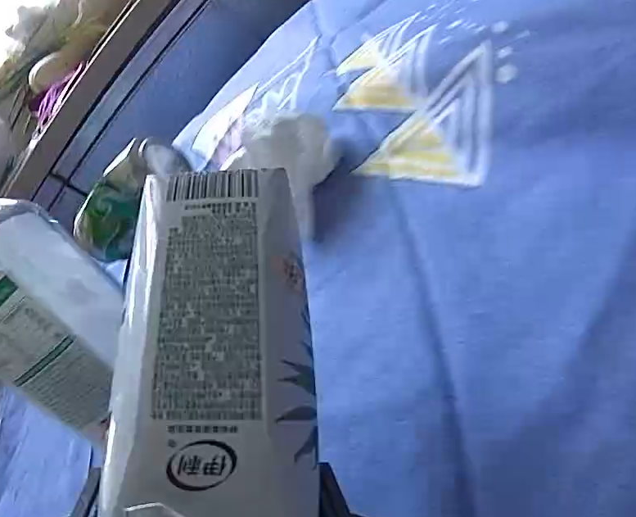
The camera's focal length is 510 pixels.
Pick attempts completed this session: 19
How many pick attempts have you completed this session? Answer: I have completed 19 pick attempts this session.
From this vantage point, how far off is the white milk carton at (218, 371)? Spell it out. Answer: Ten centimetres
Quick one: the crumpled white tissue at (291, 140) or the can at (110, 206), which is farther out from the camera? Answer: The can
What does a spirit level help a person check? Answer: A spirit level helps a person check whether a surface is perfectly horizontal or vertical.
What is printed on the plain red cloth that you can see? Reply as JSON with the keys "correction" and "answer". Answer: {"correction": "The cloth is blue, not red.", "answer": "White and yellow triangle patterns are printed on it."}
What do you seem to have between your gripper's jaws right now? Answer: I seem to be holding a mostly white carton with a barcode and dense printed text on its side.
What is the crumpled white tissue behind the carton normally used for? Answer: A tissue is normally used for wiping or cleaning things up.
